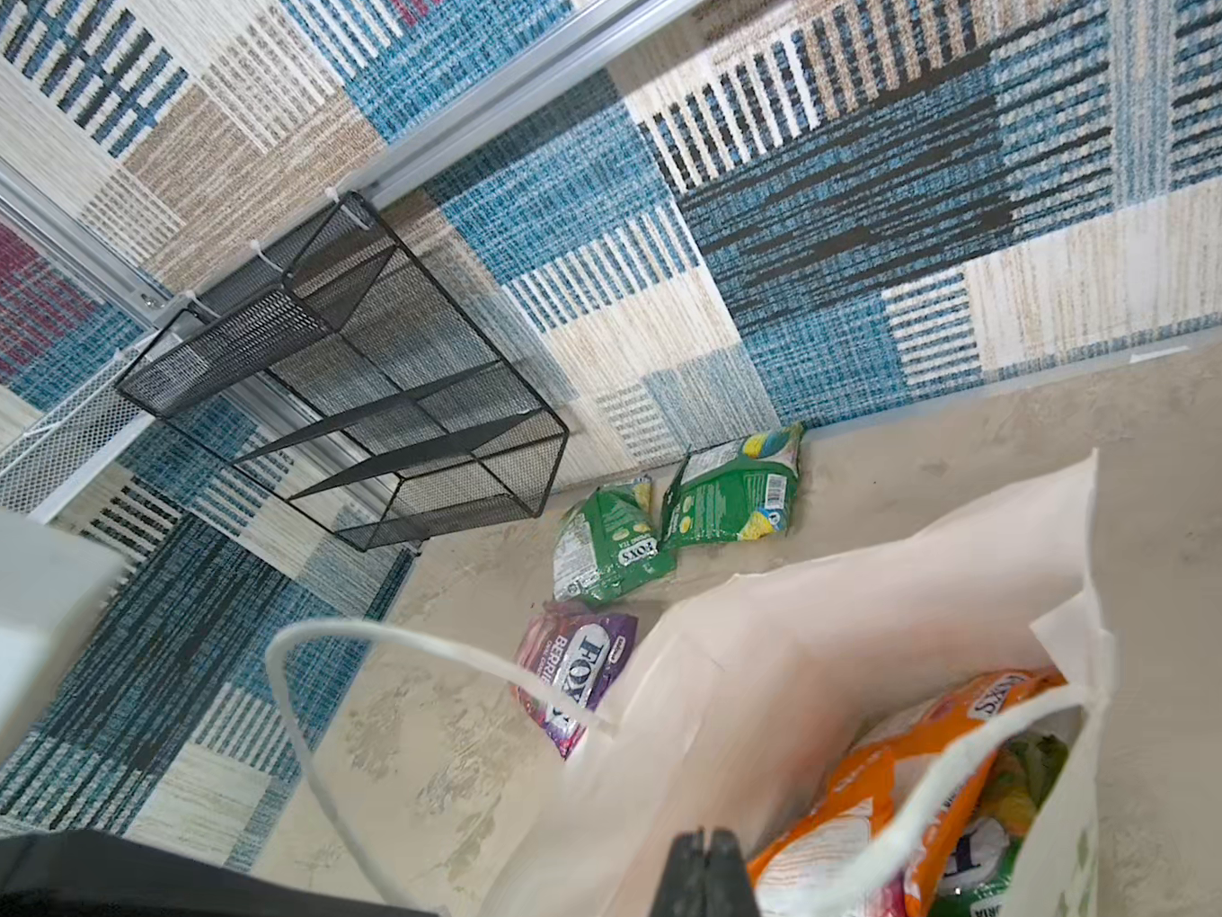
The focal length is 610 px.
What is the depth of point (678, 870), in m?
0.08
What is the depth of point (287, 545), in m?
0.83
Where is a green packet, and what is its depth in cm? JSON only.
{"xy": [731, 492], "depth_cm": 60.1}
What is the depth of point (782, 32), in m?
0.43
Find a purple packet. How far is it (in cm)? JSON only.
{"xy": [576, 649], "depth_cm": 54.9}
